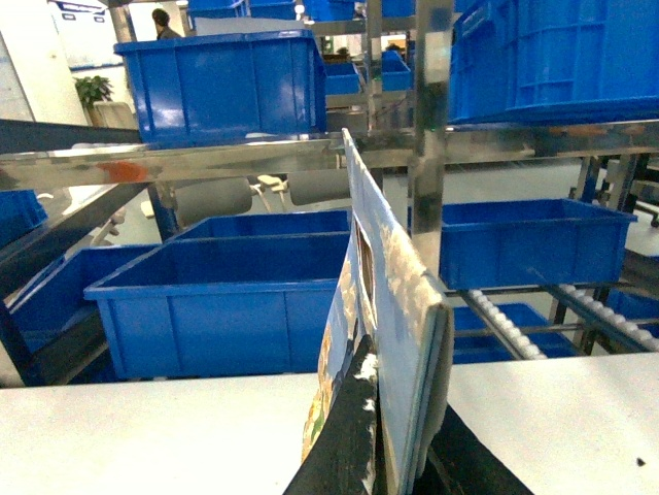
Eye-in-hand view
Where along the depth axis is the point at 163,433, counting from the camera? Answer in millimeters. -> 557 millimeters
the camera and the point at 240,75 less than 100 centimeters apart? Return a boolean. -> true
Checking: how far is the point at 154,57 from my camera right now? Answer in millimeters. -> 721 millimeters
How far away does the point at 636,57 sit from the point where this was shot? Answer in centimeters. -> 43.7 centimeters
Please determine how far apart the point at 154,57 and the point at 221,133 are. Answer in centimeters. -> 16.7 centimeters
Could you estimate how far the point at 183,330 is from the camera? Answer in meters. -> 0.686 meters
